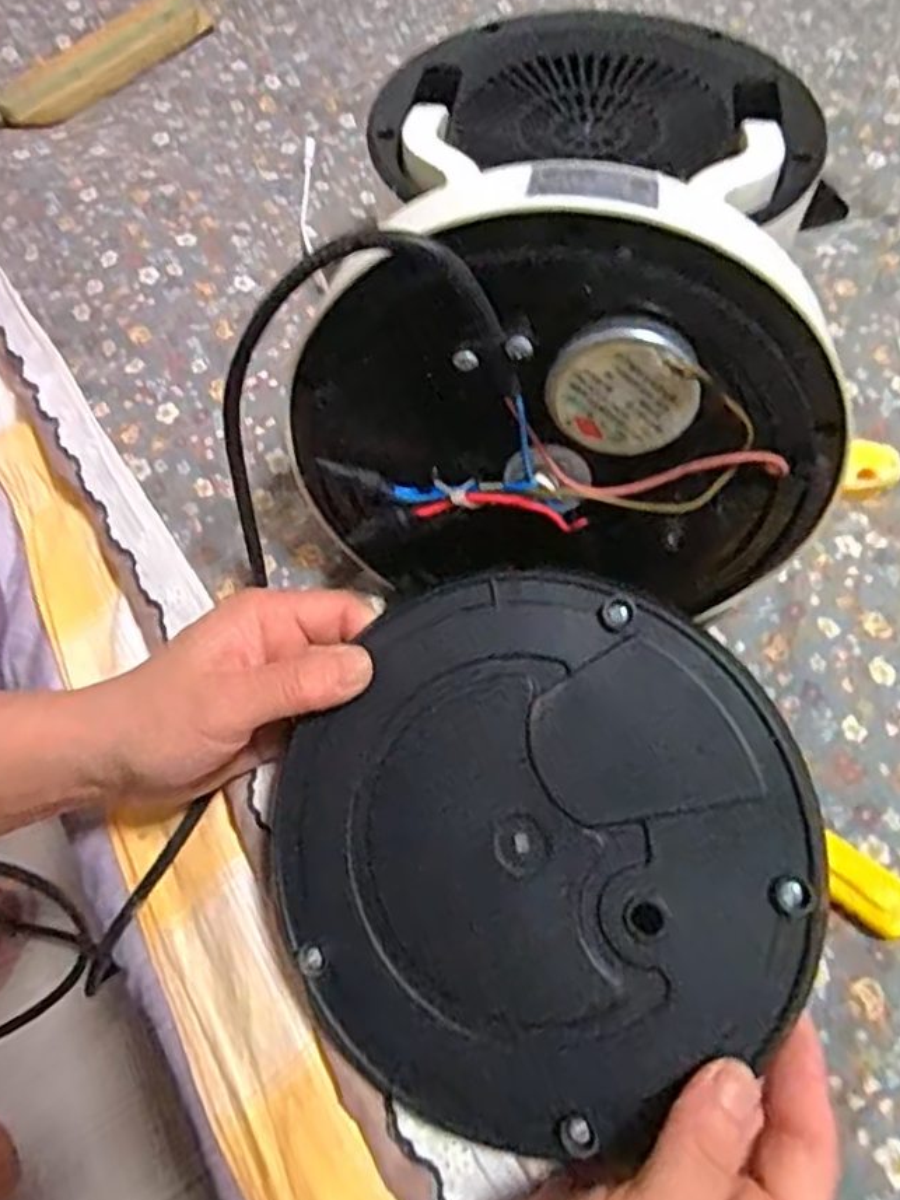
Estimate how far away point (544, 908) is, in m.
0.296
